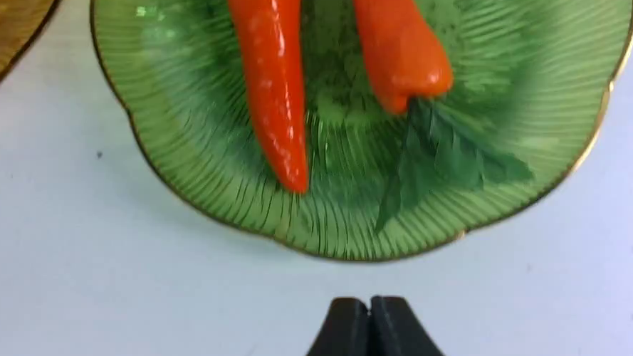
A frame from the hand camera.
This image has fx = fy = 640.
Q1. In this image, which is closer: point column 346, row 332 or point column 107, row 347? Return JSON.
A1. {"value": "point column 346, row 332"}

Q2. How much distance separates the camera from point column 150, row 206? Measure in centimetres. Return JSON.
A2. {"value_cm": 33.0}

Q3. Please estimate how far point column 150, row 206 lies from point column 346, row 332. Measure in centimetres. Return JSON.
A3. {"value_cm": 24.7}

